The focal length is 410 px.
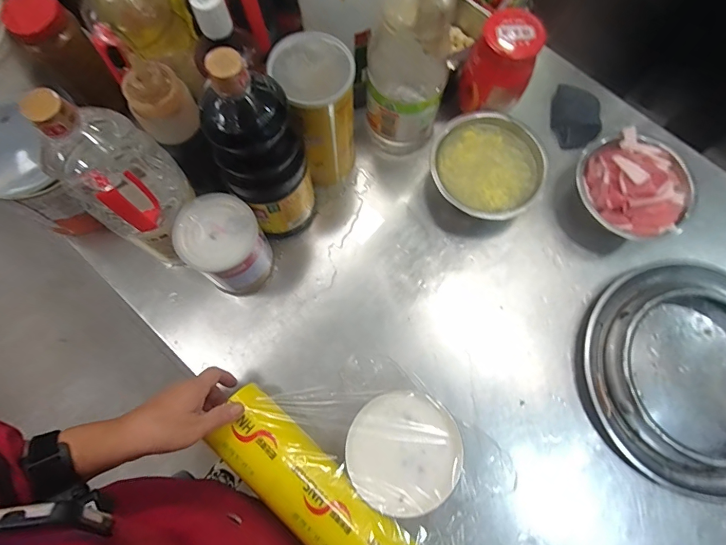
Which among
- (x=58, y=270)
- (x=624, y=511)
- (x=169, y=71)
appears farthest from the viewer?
(x=58, y=270)

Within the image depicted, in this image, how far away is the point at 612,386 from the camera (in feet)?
1.853

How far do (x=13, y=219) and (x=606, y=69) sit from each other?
209.7 centimetres

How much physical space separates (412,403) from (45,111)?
1.542 feet

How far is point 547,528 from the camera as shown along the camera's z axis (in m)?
0.527

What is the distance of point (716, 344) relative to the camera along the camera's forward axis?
59.4 cm

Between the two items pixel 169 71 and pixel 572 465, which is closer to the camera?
pixel 169 71

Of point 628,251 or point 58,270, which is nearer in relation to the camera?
point 628,251

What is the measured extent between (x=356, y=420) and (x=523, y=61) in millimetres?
526

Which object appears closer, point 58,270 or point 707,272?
point 707,272

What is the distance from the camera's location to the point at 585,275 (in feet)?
2.003

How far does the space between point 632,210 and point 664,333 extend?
187 mm

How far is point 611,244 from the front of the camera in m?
0.632

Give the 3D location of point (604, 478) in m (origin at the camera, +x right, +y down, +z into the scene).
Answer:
(0.323, 0.276, 0.546)

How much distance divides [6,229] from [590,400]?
188.3cm

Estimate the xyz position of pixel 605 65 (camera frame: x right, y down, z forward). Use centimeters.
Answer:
(77.4, -66.0, 130.0)

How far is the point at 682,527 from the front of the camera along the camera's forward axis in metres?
0.527

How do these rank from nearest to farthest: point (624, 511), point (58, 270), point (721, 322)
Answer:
point (624, 511) → point (721, 322) → point (58, 270)

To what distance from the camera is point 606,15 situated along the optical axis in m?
1.237

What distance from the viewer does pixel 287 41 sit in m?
0.486

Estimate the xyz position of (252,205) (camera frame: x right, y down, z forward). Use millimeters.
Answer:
(-141, -85, 519)

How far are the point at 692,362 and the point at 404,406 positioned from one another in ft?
1.430

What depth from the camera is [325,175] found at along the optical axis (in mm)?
623
